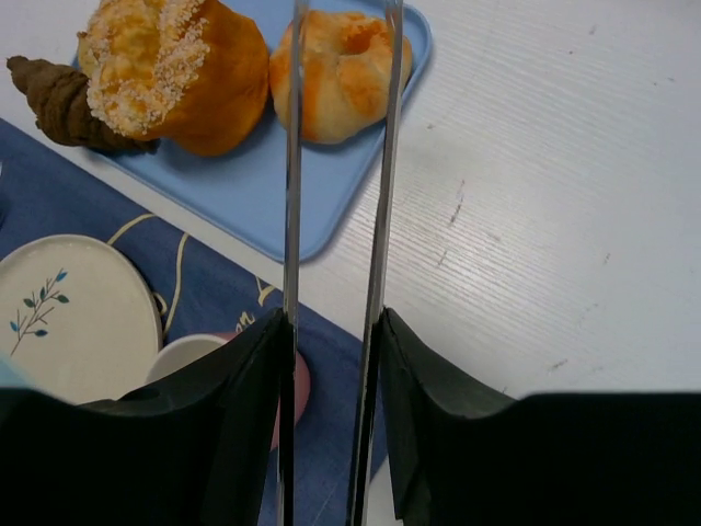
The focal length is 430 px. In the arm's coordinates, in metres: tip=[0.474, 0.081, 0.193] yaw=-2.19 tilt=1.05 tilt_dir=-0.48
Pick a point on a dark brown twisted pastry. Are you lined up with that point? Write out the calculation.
Dark brown twisted pastry: pixel (61, 105)
Going straight down, the gripper lands at: (394, 326)
Offset right in the image ≈ -0.247 m
Offset up in the image ≈ 0.164 m
Image right, in the arm's axes = (cos(yaw), sin(yaw)) = (cos(-2.19), sin(-2.19)) = (-0.580, -0.814)
Image up, in the arm's axes = (-sin(yaw), cos(yaw)) = (0.814, -0.580)
Move = offset right · image right + offset up · image up = -0.247 · (-0.580, -0.814) + 0.164 · (0.814, -0.580) = (0.277, 0.106) m
Goal = tip + move = (0.474, 0.081) + (0.277, 0.106) = (0.751, 0.187) m
Length of the move = √(0.277² + 0.106²) = 0.297 m
Lined up (within 0.02 m)? 0.297 ≥ 0.02, so no
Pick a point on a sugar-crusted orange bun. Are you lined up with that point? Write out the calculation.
Sugar-crusted orange bun: pixel (175, 71)
Going straight down, the gripper lands at: (394, 326)
Offset right in the image ≈ -0.124 m
Offset up in the image ≈ 0.155 m
Image right, in the arm's axes = (cos(yaw), sin(yaw)) = (cos(-2.19), sin(-2.19)) = (-0.580, -0.814)
Image up, in the arm's axes = (-sin(yaw), cos(yaw)) = (0.814, -0.580)
Move = offset right · image right + offset up · image up = -0.124 · (-0.580, -0.814) + 0.155 · (0.814, -0.580) = (0.198, 0.011) m
Goal = tip + move = (0.474, 0.081) + (0.198, 0.011) = (0.672, 0.092) m
Length of the move = √(0.198² + 0.011²) = 0.198 m
Lined up (within 0.02 m)? 0.198 ≥ 0.02, so no
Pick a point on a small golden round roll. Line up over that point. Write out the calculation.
Small golden round roll: pixel (343, 66)
Going straight down, the gripper lands at: (394, 326)
Offset right in the image ≈ -0.029 m
Offset up in the image ≈ 0.179 m
Image right, in the arm's axes = (cos(yaw), sin(yaw)) = (cos(-2.19), sin(-2.19)) = (-0.580, -0.814)
Image up, in the arm's axes = (-sin(yaw), cos(yaw)) = (0.814, -0.580)
Move = offset right · image right + offset up · image up = -0.029 · (-0.580, -0.814) + 0.179 · (0.814, -0.580) = (0.163, -0.080) m
Goal = tip + move = (0.474, 0.081) + (0.163, -0.080) = (0.637, 0.001) m
Length of the move = √(0.163² + (-0.080)²) = 0.182 m
Lined up before moving (within 0.02 m)? 0.182 ≥ 0.02, so no
